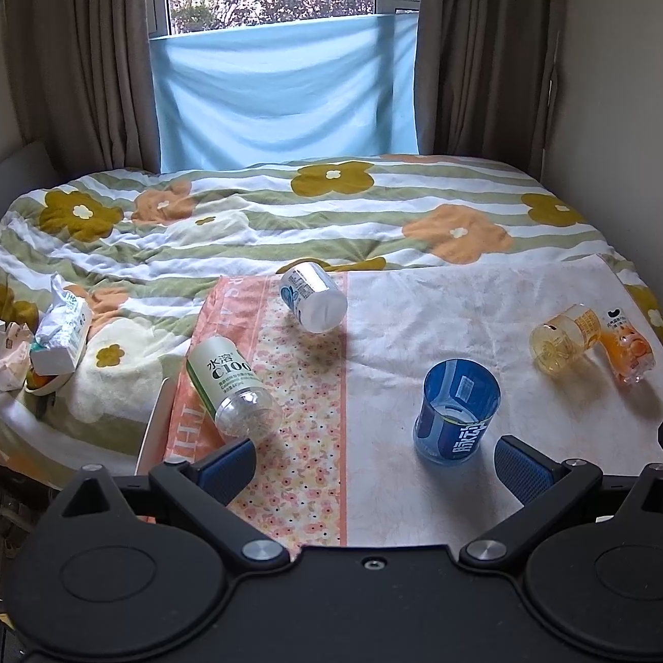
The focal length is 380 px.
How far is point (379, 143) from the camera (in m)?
1.517
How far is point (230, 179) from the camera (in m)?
1.121
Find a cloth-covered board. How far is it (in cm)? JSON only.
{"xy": [382, 500], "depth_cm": 32.4}
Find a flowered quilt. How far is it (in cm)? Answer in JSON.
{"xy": [306, 219], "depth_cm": 98.9}
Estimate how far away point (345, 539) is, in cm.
30.0
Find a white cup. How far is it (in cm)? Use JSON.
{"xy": [313, 297], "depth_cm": 42.1}
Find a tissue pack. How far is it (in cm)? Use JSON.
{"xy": [60, 326], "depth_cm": 56.8}
